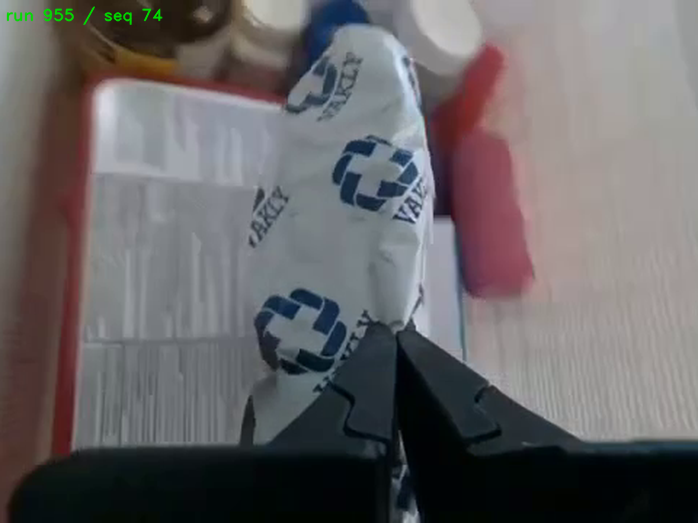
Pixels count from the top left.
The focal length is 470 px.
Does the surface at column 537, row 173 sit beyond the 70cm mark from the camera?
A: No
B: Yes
A
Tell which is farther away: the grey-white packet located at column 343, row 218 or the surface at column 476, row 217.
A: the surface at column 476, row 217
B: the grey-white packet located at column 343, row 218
A
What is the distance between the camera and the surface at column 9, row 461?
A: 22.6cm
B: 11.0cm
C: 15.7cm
A
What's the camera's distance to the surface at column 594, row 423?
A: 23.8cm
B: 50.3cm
A
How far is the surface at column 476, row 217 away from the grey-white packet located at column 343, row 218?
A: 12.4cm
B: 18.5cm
B
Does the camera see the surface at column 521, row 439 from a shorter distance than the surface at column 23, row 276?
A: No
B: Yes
B
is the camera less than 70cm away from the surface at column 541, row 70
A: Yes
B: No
A
